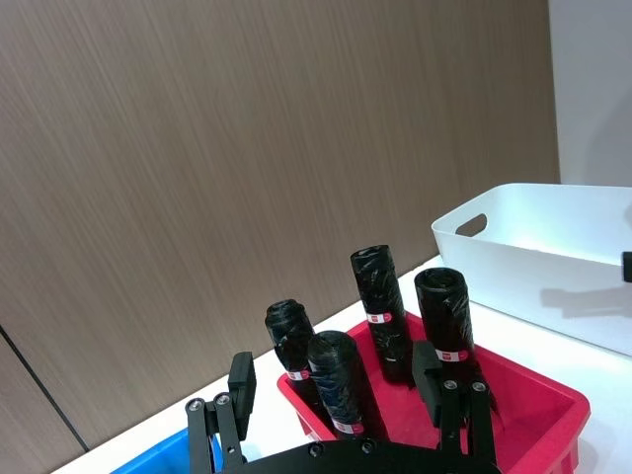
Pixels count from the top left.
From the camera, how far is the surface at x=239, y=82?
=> 52.0 cm
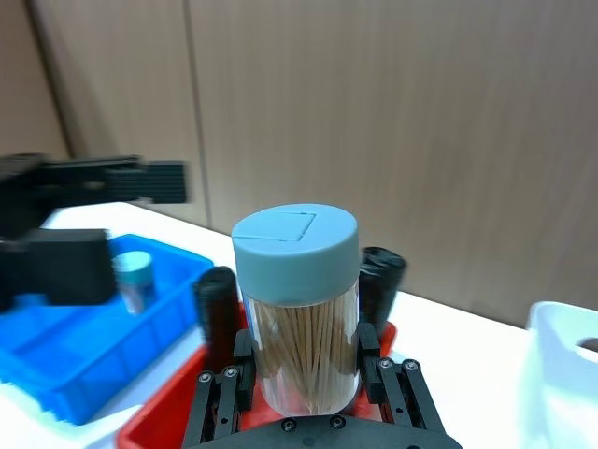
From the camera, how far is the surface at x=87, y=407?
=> 36.9 cm
